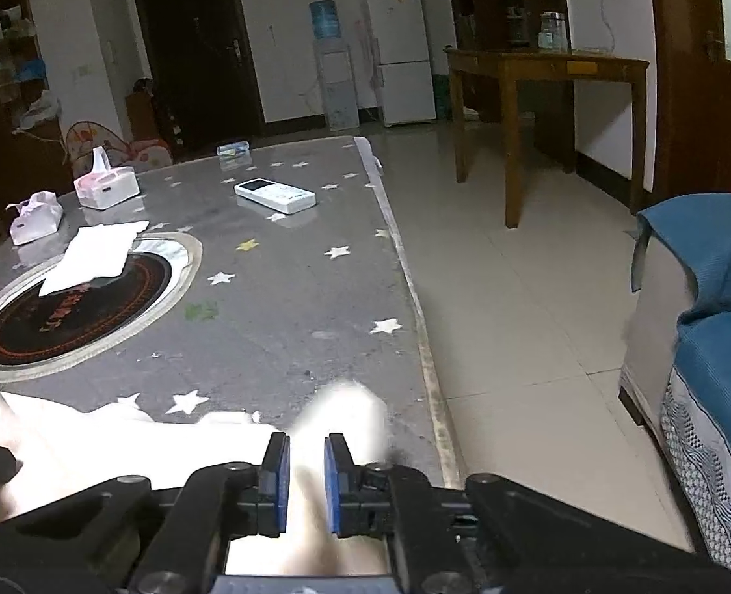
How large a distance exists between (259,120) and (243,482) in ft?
15.93

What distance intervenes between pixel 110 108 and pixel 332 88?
2059mm

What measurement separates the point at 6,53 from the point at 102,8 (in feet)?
3.18

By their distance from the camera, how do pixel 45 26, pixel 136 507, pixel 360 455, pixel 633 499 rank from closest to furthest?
pixel 136 507
pixel 360 455
pixel 633 499
pixel 45 26

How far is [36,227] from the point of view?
0.66m

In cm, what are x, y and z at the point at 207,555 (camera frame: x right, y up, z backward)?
(-2.2, -3.6, -5.8)

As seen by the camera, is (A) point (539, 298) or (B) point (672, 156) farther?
(B) point (672, 156)

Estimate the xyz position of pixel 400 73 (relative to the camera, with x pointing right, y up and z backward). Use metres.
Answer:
(0.360, 2.021, -4.065)

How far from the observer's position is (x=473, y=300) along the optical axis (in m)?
1.63

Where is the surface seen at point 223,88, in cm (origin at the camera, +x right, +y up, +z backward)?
(-133.7, 207.2, -430.4)

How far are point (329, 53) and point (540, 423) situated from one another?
4.11 meters

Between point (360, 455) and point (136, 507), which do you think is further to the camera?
point (360, 455)

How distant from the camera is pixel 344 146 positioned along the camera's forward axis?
0.87 meters

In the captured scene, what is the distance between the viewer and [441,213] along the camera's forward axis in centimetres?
232.4

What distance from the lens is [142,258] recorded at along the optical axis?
20.44 inches

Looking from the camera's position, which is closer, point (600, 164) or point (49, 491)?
point (49, 491)

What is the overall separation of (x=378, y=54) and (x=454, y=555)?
4.48 m

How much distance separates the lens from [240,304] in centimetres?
39.3

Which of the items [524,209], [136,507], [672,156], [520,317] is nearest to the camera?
[136,507]

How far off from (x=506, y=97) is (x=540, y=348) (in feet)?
3.47

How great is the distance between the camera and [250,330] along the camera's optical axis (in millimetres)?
355

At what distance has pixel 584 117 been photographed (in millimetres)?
2474

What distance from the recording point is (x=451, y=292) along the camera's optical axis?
66.62 inches
